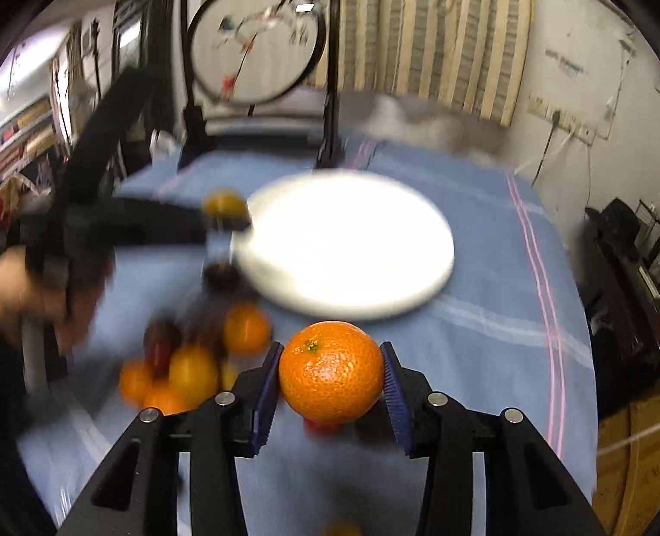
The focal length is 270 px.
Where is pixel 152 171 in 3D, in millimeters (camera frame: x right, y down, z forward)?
(-431, -241, 510)

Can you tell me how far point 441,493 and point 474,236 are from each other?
0.371 meters

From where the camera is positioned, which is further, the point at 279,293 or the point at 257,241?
the point at 257,241

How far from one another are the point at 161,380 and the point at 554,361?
1.195 ft

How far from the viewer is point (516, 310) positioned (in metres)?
0.243

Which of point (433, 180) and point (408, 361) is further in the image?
point (433, 180)

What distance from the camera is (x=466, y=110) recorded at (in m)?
0.693

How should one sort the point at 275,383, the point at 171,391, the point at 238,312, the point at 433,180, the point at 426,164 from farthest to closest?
the point at 426,164 → the point at 433,180 → the point at 238,312 → the point at 171,391 → the point at 275,383

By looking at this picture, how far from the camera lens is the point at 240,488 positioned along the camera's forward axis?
0.132m

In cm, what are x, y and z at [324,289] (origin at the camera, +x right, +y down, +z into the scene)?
(-0.6, 2.1, 25.8)

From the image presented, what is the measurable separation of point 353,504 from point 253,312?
0.172 m

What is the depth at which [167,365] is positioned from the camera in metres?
0.170

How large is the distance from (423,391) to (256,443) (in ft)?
0.182

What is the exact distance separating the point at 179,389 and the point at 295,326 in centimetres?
11.9

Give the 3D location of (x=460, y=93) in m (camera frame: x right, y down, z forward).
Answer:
(0.424, -0.582, 0.659)

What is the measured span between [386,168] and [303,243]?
0.283m

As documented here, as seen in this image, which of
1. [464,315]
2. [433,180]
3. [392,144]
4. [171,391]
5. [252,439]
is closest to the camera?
[252,439]

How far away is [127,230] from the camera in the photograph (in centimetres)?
9.2

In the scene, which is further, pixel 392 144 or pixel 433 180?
pixel 392 144

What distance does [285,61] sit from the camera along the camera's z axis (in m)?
0.810

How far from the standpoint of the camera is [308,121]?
430 millimetres

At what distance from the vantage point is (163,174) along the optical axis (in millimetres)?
495

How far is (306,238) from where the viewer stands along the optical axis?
1.056 ft
